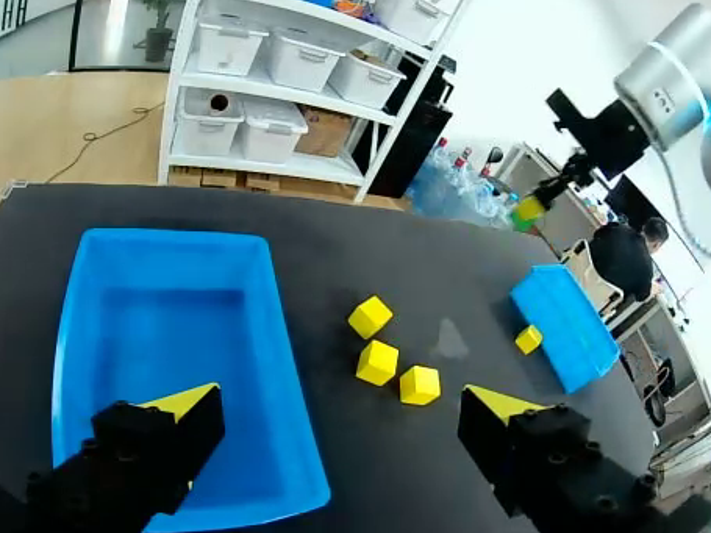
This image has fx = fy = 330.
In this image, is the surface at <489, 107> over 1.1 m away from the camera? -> Yes.
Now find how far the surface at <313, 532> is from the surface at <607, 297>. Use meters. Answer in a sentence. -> They're about 1.636 m apart.
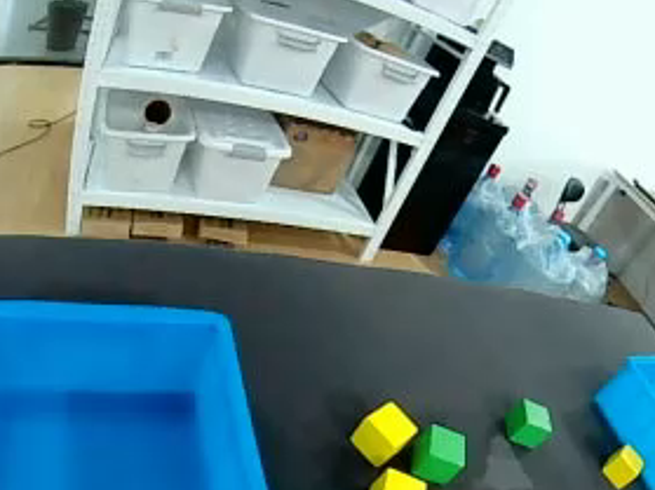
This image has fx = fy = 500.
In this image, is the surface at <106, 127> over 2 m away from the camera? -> No.
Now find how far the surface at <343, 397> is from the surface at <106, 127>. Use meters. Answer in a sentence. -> They're about 1.234 m apart.
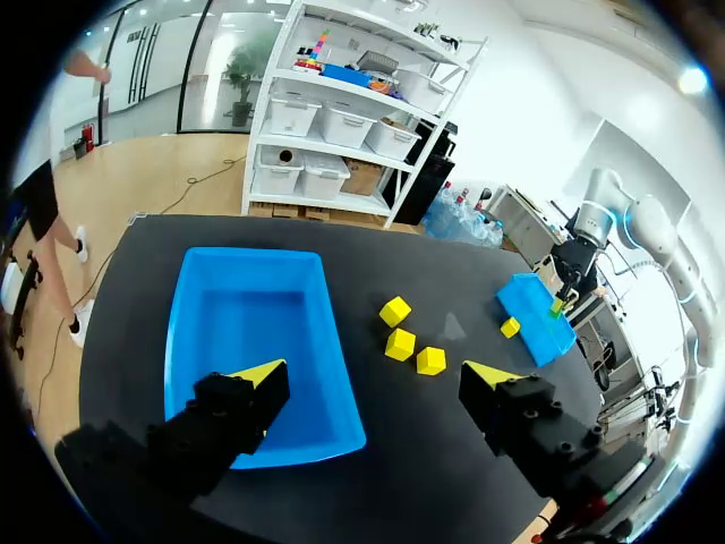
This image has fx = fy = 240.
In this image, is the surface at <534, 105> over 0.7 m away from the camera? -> Yes.
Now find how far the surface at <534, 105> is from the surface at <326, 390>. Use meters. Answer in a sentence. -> They're about 2.987 m apart.
